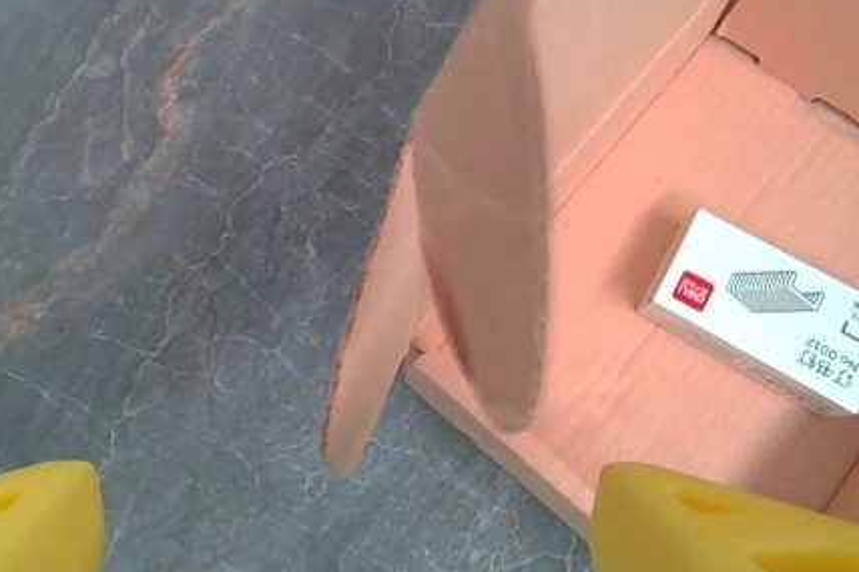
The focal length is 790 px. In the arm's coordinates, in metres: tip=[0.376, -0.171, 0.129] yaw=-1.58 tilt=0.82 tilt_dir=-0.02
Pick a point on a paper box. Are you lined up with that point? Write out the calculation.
Paper box: at (655, 65)
Spot straight below the gripper: (345, 505)
Offset right in the image ≈ 0.082 m
Offset up in the image ≈ 0.107 m
Image right, in the arm's axes = (cos(yaw), sin(yaw)) = (cos(-1.58), sin(-1.58)) = (-0.009, -1.000)
Image up, in the arm's axes = (-sin(yaw), cos(yaw)) = (1.000, -0.009)
Move = offset right · image right + offset up · image up = 0.082 · (-0.009, -1.000) + 0.107 · (1.000, -0.009) = (0.106, -0.083) m
Target = tip + move = (0.376, -0.171) + (0.106, -0.083) = (0.482, -0.254) m
Distance to move = √(0.106² + (-0.083)²) = 0.135 m
Lined up (within 0.02 m)? 0.135 ≥ 0.02, so no
